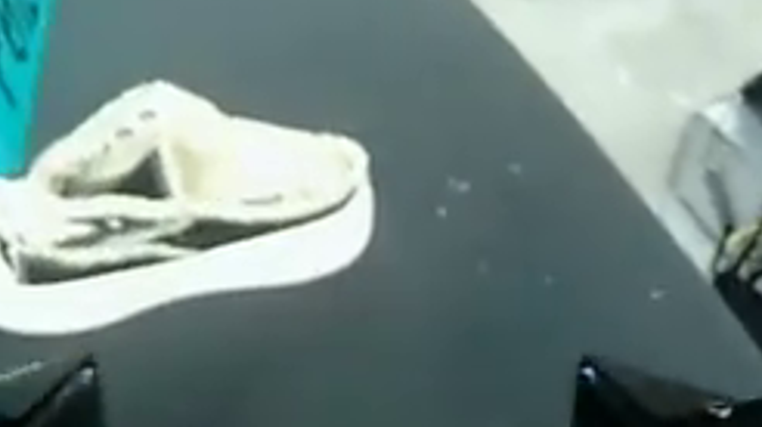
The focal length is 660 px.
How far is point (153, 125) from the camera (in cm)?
36.0
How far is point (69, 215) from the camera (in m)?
0.319
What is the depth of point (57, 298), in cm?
34.9
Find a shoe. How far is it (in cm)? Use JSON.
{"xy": [72, 264], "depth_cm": 33.6}
